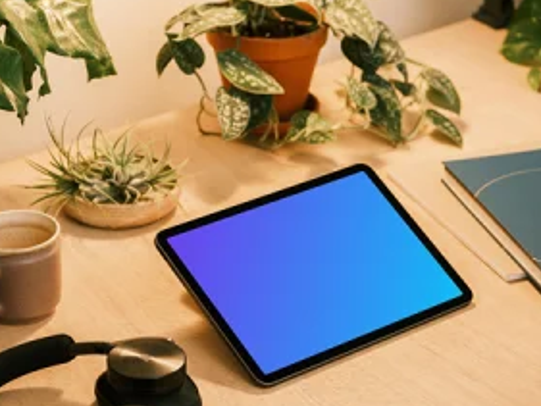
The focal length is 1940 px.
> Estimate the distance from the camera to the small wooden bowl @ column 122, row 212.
Maybe 1.74 metres.
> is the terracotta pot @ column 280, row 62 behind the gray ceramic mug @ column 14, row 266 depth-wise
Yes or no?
yes
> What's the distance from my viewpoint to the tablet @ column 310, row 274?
Its depth is about 1.66 metres.
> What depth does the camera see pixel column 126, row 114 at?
Roughly 1.98 metres from the viewpoint.
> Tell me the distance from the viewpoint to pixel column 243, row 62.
Pixel column 243, row 62 sits about 1.81 metres away.
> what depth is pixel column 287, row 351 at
Roughly 1.59 metres.
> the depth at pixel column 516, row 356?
Roughly 1.61 metres from the viewpoint.
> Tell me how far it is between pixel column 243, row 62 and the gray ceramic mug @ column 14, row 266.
Around 0.34 metres.
